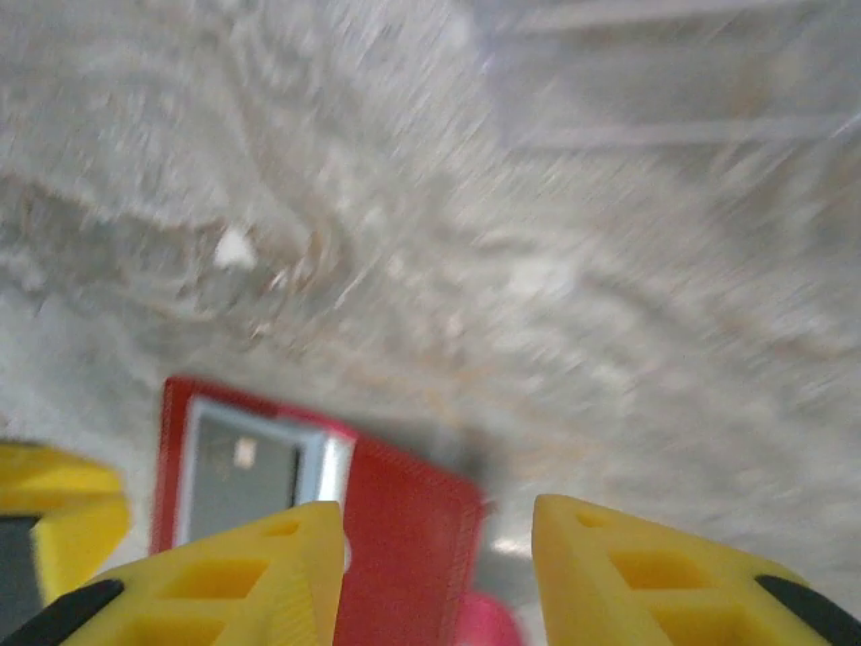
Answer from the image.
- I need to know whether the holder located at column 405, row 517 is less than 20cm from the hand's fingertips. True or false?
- True.
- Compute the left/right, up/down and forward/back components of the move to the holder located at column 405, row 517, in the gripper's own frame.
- Left by 1.1cm, down by 7.5cm, forward by 7.5cm.
